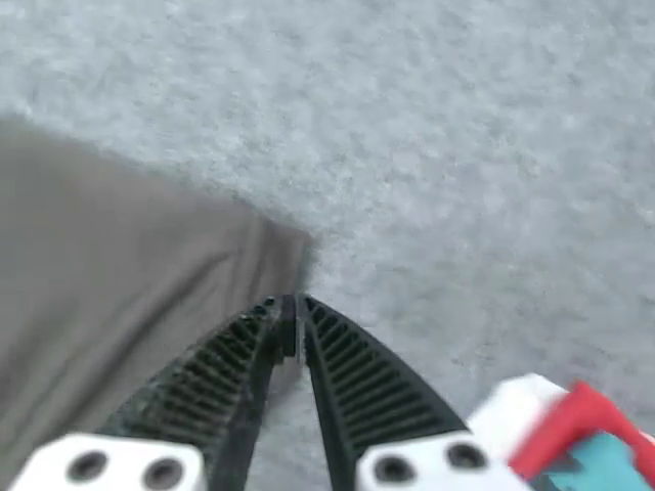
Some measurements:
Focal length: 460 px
Give an estimate of the distance between the spot at [156, 205] and the spot at [213, 108].
A) 4 cm B) 8 cm
A
ok so the spot at [155, 387] and the spot at [354, 26], which one is further away from the camera in this shot
A) the spot at [155, 387] B) the spot at [354, 26]
B
Looking at this photo, is the spot at [387, 359] farther from the camera than the spot at [469, 108]?
A) No B) Yes
A
Camera distance of the spot at [316, 80]?
A) 18 cm B) 8 cm
A
Estimate the distance between the camera and the spot at [213, 108].
A) 18 cm B) 9 cm
A
Tell me the distance from the camera to the spot at [156, 205].
A) 35 cm B) 9 cm C) 18 cm D) 71 cm
C
Give me the direct distance from the spot at [155, 387] to the spot at [354, 26].
A) 15 cm B) 7 cm
A
